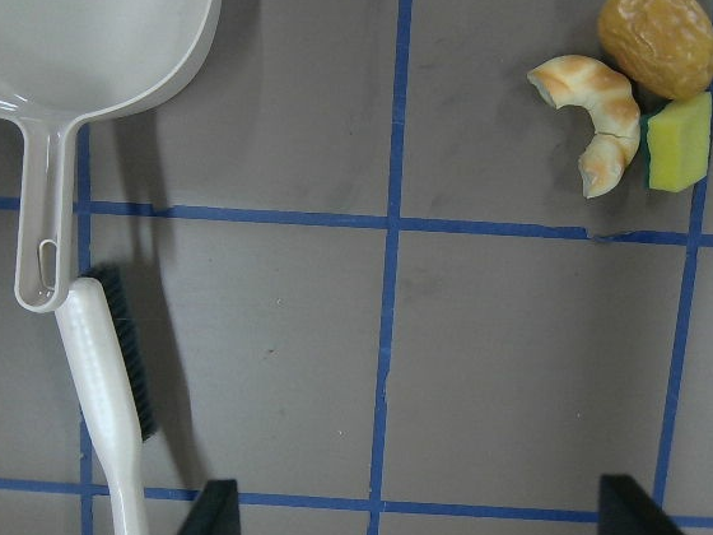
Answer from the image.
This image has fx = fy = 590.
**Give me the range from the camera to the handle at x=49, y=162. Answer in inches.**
~15.5 inches

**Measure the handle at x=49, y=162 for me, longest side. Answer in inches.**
~5.0 inches

